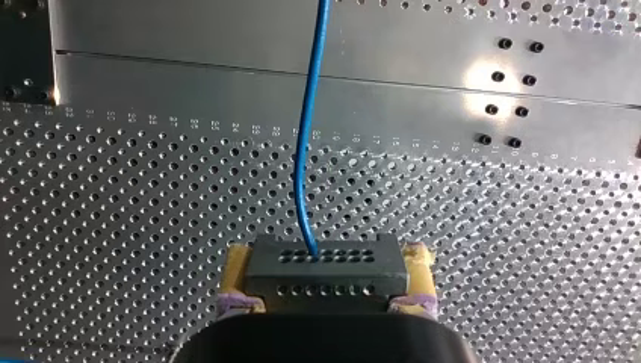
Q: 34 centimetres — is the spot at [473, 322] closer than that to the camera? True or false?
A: False
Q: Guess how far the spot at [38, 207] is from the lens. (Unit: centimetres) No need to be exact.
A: 47 centimetres
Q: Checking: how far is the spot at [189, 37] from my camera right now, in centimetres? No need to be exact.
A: 42 centimetres
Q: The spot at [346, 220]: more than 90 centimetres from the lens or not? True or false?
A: False
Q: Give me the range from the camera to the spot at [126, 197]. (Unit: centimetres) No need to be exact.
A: 47 centimetres
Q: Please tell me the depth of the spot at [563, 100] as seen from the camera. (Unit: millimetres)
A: 447 millimetres
